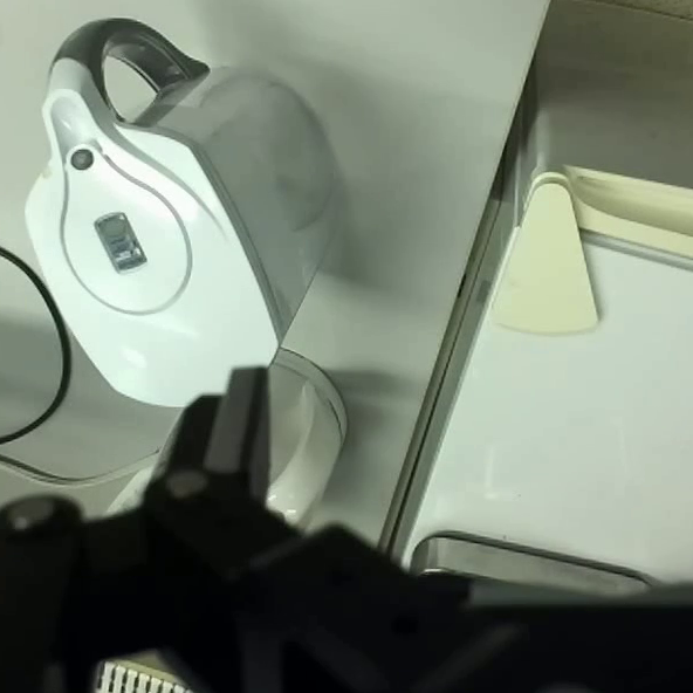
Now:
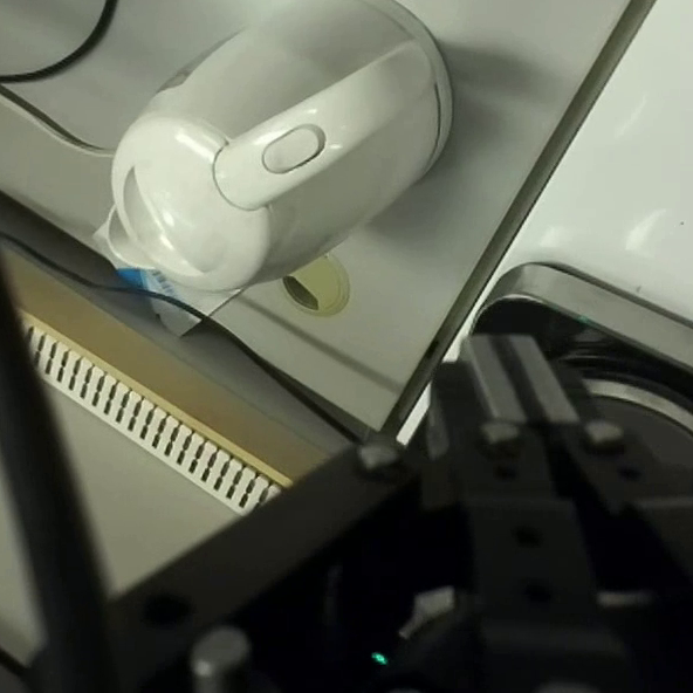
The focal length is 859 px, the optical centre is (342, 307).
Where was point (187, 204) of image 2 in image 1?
hidden
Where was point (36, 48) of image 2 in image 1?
[7, 417]
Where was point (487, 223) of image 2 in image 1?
[391, 477]
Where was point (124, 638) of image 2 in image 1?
on the gripper
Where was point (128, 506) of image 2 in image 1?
out of view
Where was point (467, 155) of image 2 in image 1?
[365, 436]
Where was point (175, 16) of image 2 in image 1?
hidden
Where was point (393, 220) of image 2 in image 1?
[322, 488]
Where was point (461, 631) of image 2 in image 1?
on the gripper
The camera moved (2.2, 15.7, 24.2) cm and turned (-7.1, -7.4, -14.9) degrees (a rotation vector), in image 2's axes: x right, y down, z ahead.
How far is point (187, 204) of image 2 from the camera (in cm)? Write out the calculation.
In image 1: hidden, so can't triangulate
Depth: about 46.9 cm
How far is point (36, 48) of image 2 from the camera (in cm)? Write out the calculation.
In image 1: (7, 417)
Lens distortion: small
Corrected for the turn = (7, 417) rotated by (7.1, 7.4, 14.9) degrees = (126, 237)
Disparity in y = 237 - 48 = 189 px
Pixels from centre = 237 - 307 = -70 px
Depth = (focal length * move down - pixels from centre * move ahead) / disparity = (859 * 15.7 - (-70) * 24.2) / 189 = (13486.3 - (-1694)) / 189 = 15180.3 / 189 = 80.3 cm
